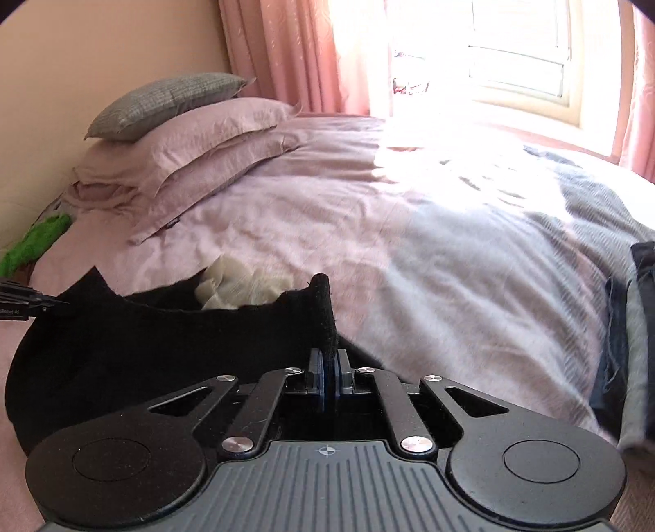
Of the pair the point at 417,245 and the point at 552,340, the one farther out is the point at 417,245.
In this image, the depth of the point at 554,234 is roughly 36.3 cm.
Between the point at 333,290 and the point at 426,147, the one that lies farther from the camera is the point at 426,147.
